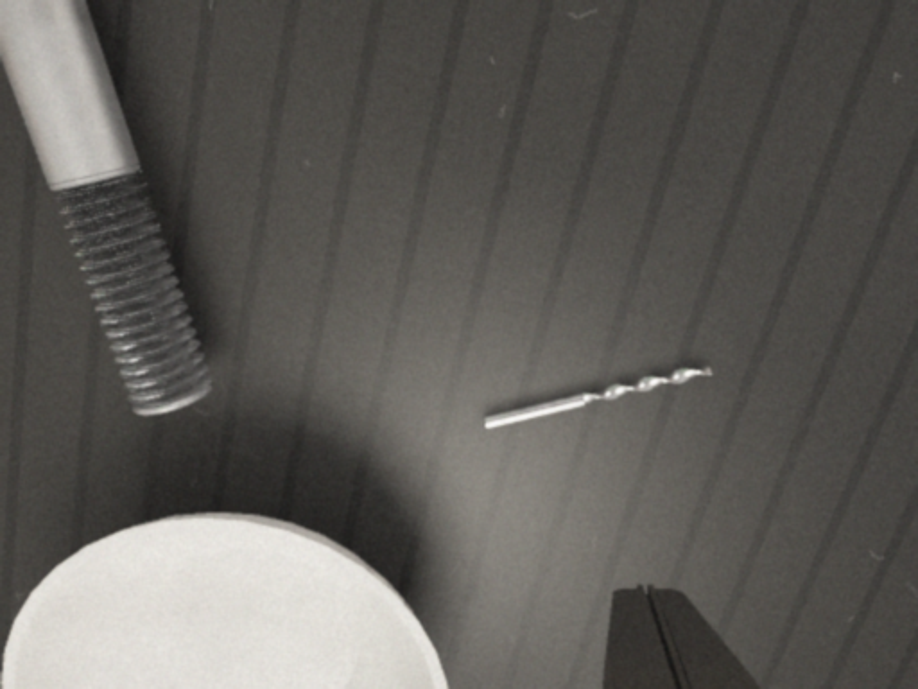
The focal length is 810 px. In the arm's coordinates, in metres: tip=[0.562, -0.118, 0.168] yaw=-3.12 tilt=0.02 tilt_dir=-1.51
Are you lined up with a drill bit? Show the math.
Drill bit: at (588, 397)
Where the gripper would land: (564, 364)
Offset right in the image ≈ 0.006 m
Offset up in the image ≈ -0.008 m
Image right, in the arm's axes = (cos(yaw), sin(yaw)) = (cos(-3.12), sin(-3.12)) = (-1.000, -0.022)
Image up, in the arm's axes = (-sin(yaw), cos(yaw)) = (0.022, -1.000)
Move = offset right × image right + offset up × image up = 0.006 × (-1.000, -0.022) + (-0.008) × (0.022, -1.000) = (-0.006, 0.008) m
New position = tip + move = (0.562, -0.118) + (-0.006, 0.008) = (0.556, -0.110) m
Distance to move = √((-0.006)² + 0.008²) = 0.010 m
Lined up (within 0.02 m)? 0.010 < 0.02, so yes
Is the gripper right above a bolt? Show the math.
Bolt: at (103, 194)
Where the gripper would land: (564, 364)
Offset right in the image ≈ -0.104 m
Offset up in the image ≈ 0.047 m
Image right, in the arm's axes = (cos(yaw), sin(yaw)) = (cos(-3.12), sin(-3.12)) = (-1.000, -0.022)
Image up, in the arm's axes = (-sin(yaw), cos(yaw)) = (0.022, -1.000)
Move = offset right × image right + offset up × image up = -0.104 × (-1.000, -0.022) + 0.047 × (0.022, -1.000) = (0.105, -0.045) m
New position = tip + move = (0.562, -0.118) + (0.105, -0.045) = (0.667, -0.163) m
Distance to move = √(0.105² + (-0.045)²) = 0.114 m
Lined up (within 0.02 m)? 0.114 ≥ 0.02, so no
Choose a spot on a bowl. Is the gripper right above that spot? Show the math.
Bowl: at (217, 614)
Where the gripper would land: (564, 364)
Offset right in the image ≈ -0.097 m
Offset up in the image ≈ -0.074 m
Image right, in the arm's axes = (cos(yaw), sin(yaw)) = (cos(-3.12), sin(-3.12)) = (-1.000, -0.022)
Image up, in the arm's axes = (-sin(yaw), cos(yaw)) = (0.022, -1.000)
Move = offset right × image right + offset up × image up = -0.097 × (-1.000, -0.022) + (-0.074) × (0.022, -1.000) = (0.095, 0.076) m
New position = tip + move = (0.562, -0.118) + (0.095, 0.076) = (0.657, -0.042) m
Distance to move = √(0.095² + 0.076²) = 0.122 m
Lined up (within 0.02 m)? 0.122 ≥ 0.02, so no
